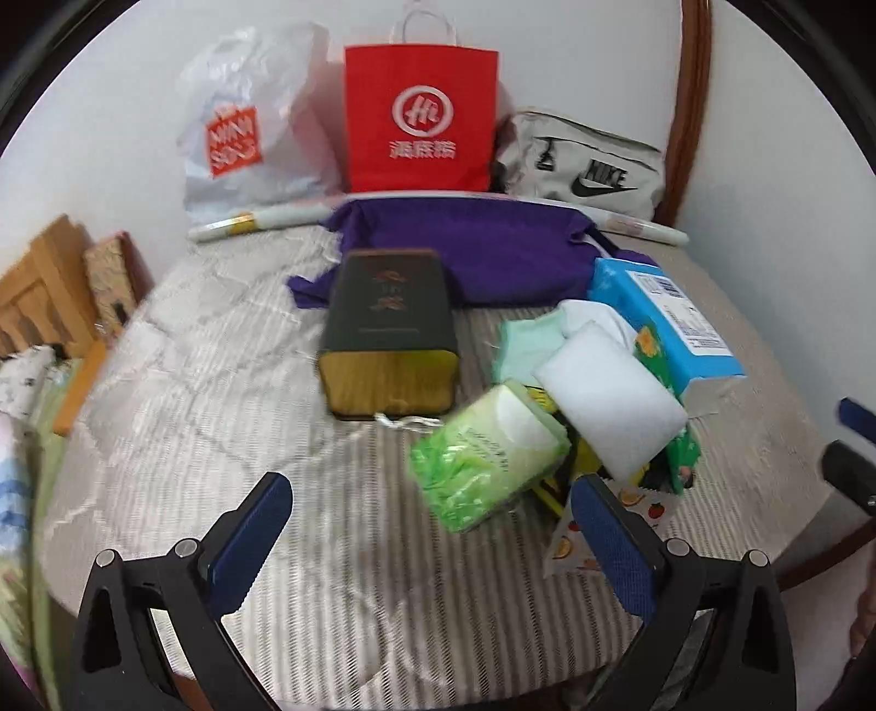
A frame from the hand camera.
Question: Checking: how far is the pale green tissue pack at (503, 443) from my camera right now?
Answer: Around 16.2 centimeters.

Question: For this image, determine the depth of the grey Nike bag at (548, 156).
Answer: Around 43.8 centimeters.

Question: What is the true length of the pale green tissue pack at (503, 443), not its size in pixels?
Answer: Around 7.6 centimeters.

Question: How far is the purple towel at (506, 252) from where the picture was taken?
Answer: Around 37.5 centimeters.

